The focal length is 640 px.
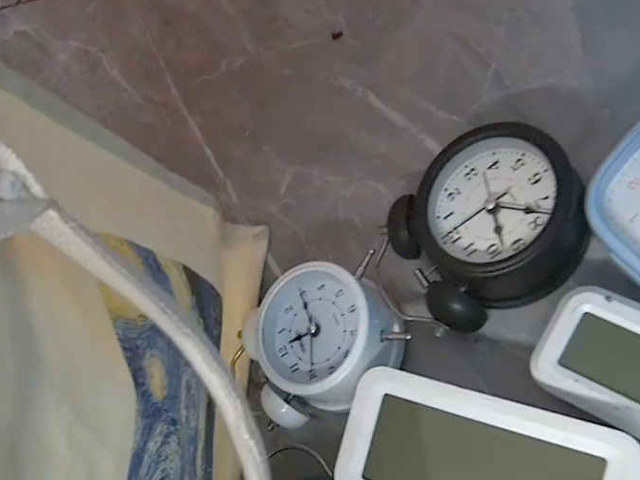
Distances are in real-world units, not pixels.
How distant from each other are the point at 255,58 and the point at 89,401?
0.358m

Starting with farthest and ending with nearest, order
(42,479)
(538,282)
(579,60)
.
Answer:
(579,60) → (538,282) → (42,479)

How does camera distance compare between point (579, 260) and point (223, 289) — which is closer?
point (579, 260)

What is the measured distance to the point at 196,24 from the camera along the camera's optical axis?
582mm

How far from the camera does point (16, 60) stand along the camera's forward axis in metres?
0.688

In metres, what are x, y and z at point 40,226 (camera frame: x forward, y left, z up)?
(0.203, 0.091, 0.003)

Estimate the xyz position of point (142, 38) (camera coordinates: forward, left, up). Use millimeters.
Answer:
(607, 165, 166)

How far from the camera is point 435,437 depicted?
1.066 ft

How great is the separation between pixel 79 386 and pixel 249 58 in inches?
14.23

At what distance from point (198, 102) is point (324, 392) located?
288 millimetres

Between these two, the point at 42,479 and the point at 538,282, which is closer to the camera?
the point at 42,479

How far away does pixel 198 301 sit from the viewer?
36.5 cm

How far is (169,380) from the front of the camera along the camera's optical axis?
0.295 meters

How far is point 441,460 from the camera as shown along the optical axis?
1.050 ft

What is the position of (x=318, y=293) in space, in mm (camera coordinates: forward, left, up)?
(384, 3, -32)

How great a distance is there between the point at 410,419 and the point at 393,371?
0.026 metres

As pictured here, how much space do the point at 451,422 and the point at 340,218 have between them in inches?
6.67

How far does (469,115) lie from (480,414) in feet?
0.627

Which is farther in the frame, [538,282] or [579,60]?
[579,60]

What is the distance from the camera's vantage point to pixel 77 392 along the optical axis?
0.227 meters

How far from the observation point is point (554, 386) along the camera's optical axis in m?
0.326

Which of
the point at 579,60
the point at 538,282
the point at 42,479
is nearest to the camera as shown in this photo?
the point at 42,479

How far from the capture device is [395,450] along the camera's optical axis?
331 mm
